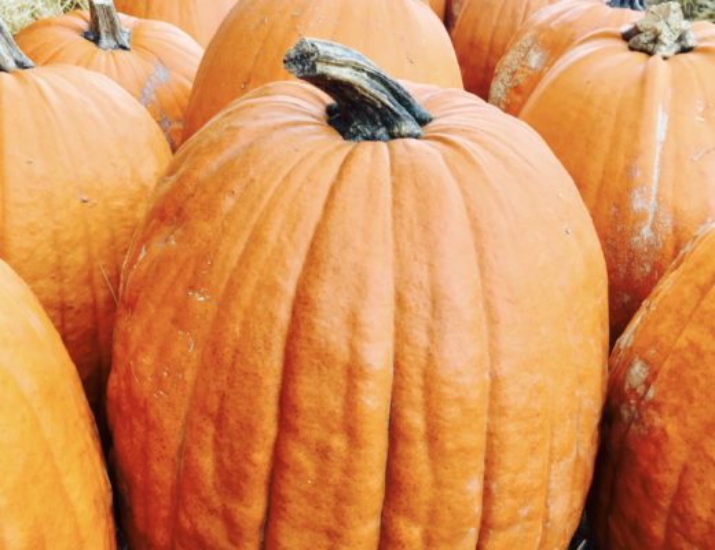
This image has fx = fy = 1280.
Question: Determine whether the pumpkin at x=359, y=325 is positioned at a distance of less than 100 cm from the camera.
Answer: yep

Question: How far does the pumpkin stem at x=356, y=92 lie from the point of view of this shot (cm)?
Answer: 73.5 cm

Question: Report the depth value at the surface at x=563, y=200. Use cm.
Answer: 75.2 cm

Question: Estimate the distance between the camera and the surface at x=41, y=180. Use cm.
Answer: 84.6 cm

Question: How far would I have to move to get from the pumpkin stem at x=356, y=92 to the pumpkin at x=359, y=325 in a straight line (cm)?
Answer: 14.1 cm

